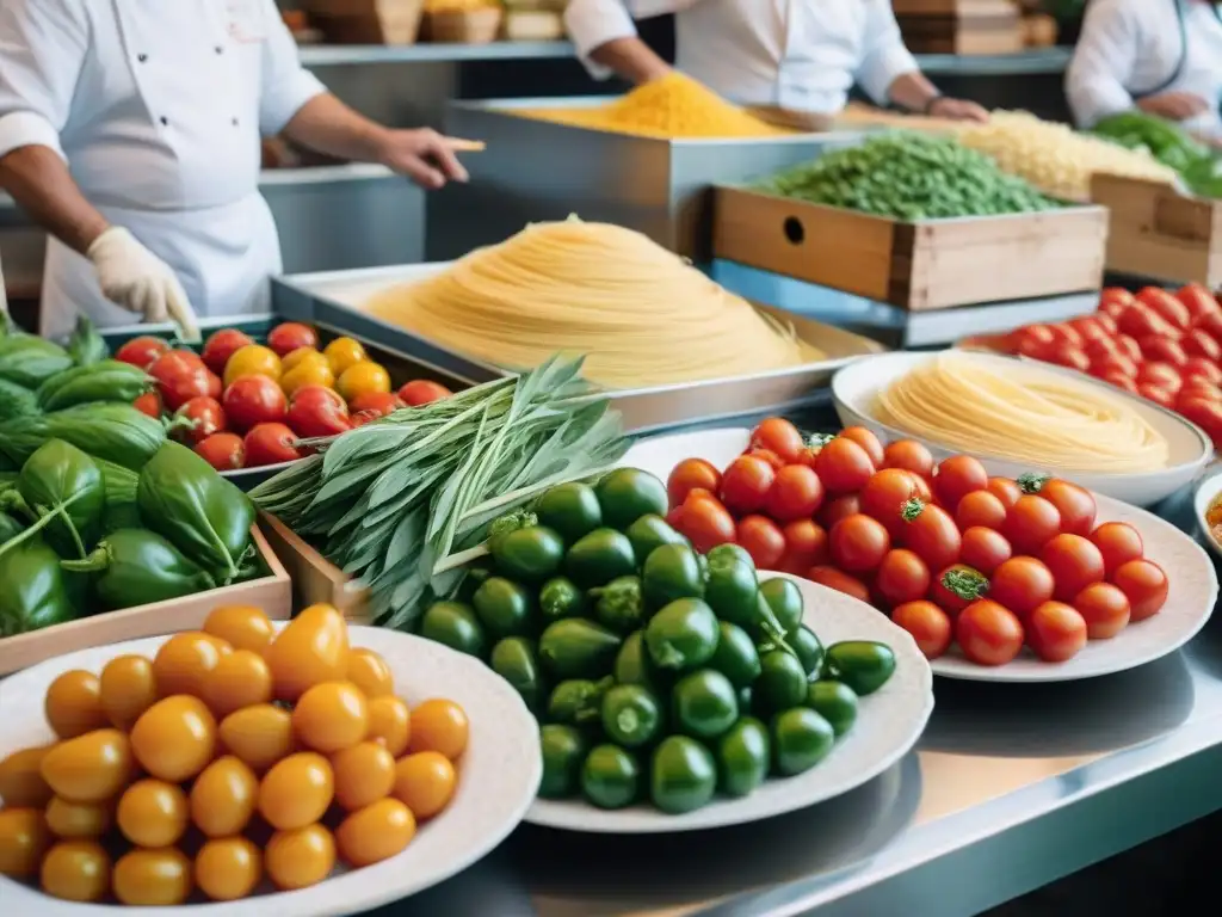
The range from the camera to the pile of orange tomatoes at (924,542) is 1468 millimetres.
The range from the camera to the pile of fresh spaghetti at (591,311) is 1832 millimetres.
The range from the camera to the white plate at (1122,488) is 1652 millimetres.
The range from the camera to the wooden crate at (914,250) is 2019 millimetres.
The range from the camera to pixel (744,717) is 1295 millimetres.
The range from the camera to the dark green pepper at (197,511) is 1415 millimetres.
